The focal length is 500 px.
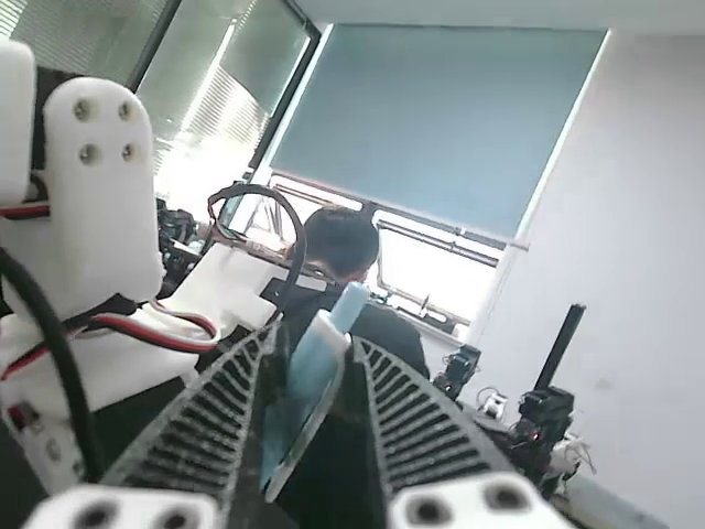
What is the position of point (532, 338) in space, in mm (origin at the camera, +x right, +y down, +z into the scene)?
(619, 263, 1664)

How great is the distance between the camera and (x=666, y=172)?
1.56m

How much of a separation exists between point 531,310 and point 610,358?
280 millimetres

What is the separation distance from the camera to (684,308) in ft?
4.69

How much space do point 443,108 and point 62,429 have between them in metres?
2.14

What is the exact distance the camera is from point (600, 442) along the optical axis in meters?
1.46

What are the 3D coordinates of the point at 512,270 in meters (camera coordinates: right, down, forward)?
(0.586, 0.038, 1.760)

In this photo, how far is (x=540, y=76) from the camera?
6.271ft

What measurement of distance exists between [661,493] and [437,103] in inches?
62.13

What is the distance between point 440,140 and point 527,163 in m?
0.38

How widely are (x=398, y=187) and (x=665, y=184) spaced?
952mm

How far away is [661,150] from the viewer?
1587 millimetres

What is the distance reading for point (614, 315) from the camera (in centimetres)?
153.4

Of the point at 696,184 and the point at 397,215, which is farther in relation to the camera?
the point at 397,215

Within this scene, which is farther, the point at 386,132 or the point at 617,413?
the point at 386,132

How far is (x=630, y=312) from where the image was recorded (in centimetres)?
151.1

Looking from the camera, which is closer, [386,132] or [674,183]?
[674,183]

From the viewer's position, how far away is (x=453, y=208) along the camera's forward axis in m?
1.95

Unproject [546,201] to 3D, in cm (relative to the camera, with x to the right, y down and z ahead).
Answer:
(70.6, -20.7, 176.1)

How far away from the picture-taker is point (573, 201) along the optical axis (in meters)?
1.71

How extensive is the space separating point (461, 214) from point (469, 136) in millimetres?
331
